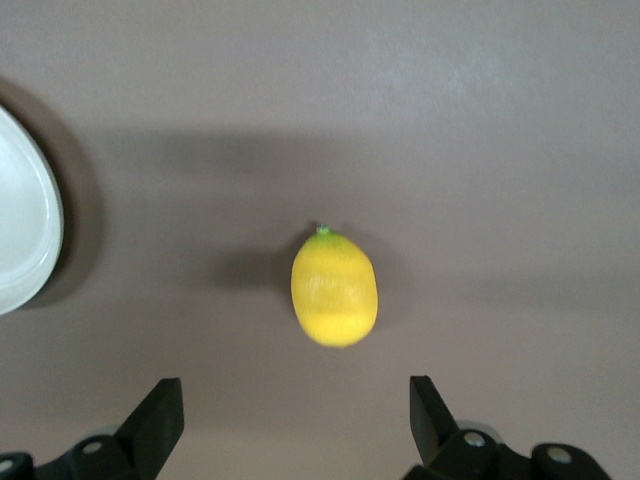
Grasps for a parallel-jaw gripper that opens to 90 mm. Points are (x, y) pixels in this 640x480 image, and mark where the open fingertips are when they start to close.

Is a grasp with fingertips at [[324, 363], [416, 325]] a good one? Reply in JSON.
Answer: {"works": false, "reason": "misses"}

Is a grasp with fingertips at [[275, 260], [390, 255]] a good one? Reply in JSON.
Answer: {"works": true}

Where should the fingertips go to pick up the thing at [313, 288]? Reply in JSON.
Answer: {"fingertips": [[280, 288], [389, 275]]}

